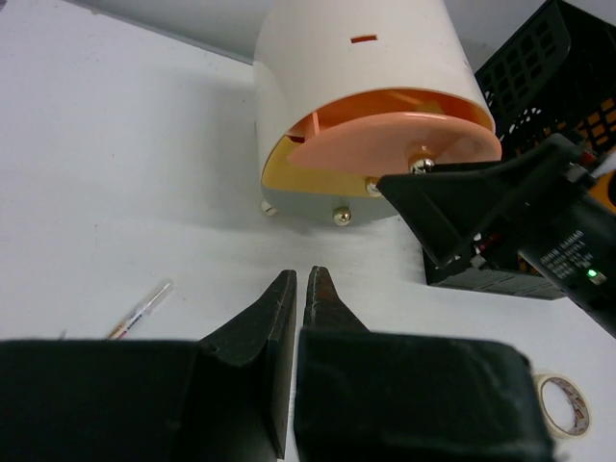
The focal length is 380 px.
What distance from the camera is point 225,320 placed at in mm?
414

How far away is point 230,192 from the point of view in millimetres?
477

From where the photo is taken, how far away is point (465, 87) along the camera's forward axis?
1.029 ft

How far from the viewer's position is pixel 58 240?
0.384m

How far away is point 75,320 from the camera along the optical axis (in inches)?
14.25

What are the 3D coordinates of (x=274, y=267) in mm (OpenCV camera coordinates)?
(-44, 38, 460)

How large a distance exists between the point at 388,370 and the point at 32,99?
21.39 inches

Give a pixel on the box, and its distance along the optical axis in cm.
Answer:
(357, 58), 29.8 cm

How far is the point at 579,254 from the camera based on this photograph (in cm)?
21.9

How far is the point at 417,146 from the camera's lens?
31.2 centimetres

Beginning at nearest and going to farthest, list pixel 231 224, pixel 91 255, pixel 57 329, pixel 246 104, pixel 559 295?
1. pixel 57 329
2. pixel 91 255
3. pixel 231 224
4. pixel 246 104
5. pixel 559 295

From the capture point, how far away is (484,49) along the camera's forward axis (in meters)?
0.596

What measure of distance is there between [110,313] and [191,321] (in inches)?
3.12

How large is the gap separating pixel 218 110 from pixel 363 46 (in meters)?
0.278

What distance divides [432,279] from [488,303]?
109mm

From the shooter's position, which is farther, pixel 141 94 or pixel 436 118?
pixel 141 94

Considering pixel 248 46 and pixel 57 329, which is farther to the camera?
pixel 248 46

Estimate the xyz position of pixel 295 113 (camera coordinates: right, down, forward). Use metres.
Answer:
(-0.012, -0.102, 0.311)
